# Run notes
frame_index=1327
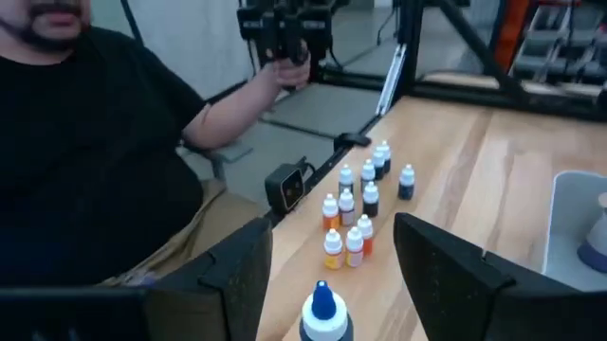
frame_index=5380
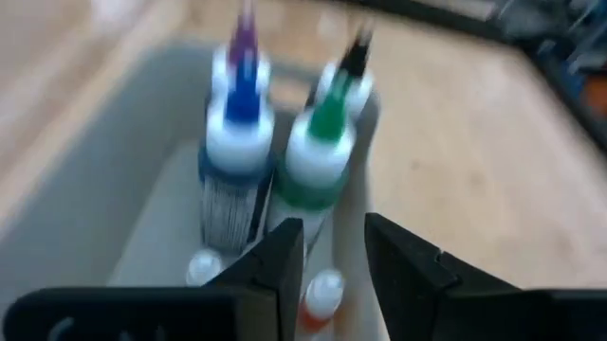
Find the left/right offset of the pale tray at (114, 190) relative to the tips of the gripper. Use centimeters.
To be in line with the pale tray at (114, 190), the fingertips should slide 11.2 cm left.
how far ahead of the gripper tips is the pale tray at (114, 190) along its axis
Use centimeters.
The fingertips would draw level with the pale tray at (114, 190) after a forward move of 5.2 cm.
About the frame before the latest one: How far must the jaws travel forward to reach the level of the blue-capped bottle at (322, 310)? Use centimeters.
Along where the gripper points, the separation between its tips and the blue-capped bottle at (322, 310) is 4.3 cm.
